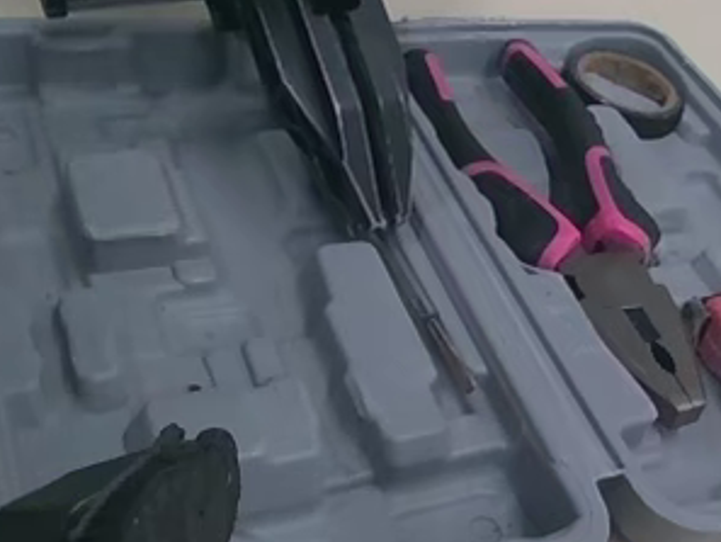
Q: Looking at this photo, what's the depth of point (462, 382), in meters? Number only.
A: 0.229
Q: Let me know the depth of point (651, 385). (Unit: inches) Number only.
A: 9.2
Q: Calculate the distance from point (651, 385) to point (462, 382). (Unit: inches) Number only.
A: 1.9
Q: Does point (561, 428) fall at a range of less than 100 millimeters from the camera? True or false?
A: False.
